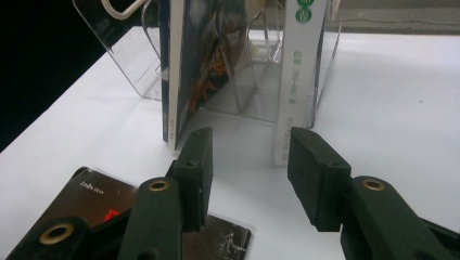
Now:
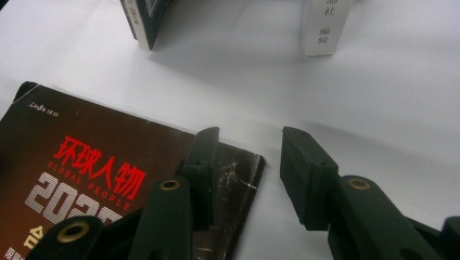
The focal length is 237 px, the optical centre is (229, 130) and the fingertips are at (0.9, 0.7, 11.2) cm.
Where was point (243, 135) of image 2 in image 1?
[237, 214]
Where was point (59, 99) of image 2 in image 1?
[104, 180]
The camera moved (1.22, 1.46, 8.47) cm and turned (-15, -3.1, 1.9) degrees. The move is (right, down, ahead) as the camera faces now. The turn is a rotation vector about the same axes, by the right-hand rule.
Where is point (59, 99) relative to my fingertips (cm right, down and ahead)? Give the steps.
Same point in image 1: (104, 180)
Lens distortion: small
Corrected for the turn = (104, 180) rotated by (15, 3.1, -1.9) degrees = (123, 120)
Shift in x = 123 - 59 = 64 px
Pixels from centre = 123 - 229 = -106 px
Depth = (focal length * move right - pixels from centre * move ahead) / shift = (237 * 1.22 - (-106) * 8.47) / 64 = (289.14 - (-897.82)) / 64 = 1186.96 / 64 = 18.5 cm
Right of the camera: about -13.4 cm
Down from the camera: about -2.5 cm
From the fingertips = (right, down, depth) - fingertips = (-13.4, -2.5, 18.5) - (0.9, 0.7, 11.2) = (-14.3, -3.2, 7.3) cm
If I closed now, would that point be between the fingertips? no
